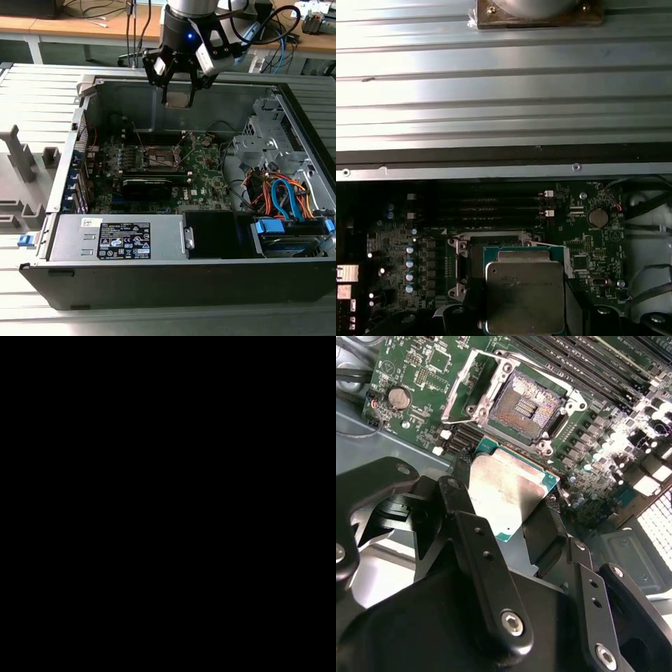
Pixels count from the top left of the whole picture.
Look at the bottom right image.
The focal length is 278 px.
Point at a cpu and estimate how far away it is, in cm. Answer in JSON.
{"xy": [507, 485], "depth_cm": 14.9}
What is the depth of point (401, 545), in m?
0.182
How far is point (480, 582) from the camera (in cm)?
7.1
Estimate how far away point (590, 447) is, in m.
0.295
